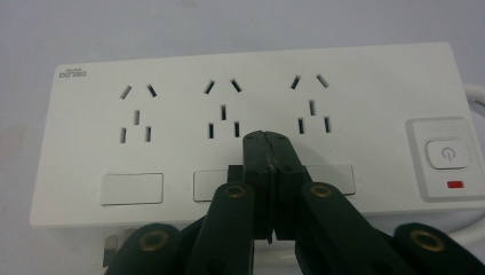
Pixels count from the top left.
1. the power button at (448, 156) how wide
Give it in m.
0.018 m.
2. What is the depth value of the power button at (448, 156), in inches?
4.4 in.
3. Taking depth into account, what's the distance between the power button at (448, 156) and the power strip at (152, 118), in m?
0.141 m.
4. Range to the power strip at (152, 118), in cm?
12.6 cm.
